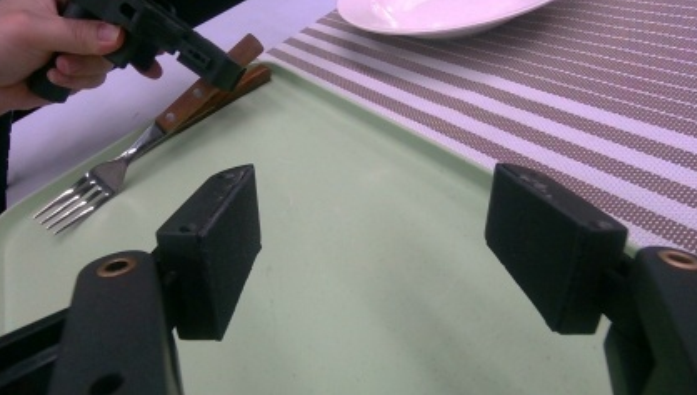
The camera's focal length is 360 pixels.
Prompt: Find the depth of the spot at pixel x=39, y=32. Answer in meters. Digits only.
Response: 0.243

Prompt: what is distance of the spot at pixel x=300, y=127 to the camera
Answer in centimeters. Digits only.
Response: 27.1

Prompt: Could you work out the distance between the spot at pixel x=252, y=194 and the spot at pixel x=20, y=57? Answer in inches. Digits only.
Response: 10.7

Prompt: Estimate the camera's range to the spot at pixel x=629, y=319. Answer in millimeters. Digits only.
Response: 66

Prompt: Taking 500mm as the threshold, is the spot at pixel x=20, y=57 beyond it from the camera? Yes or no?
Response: no

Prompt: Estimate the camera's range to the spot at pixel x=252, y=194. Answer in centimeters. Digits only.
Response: 9.8

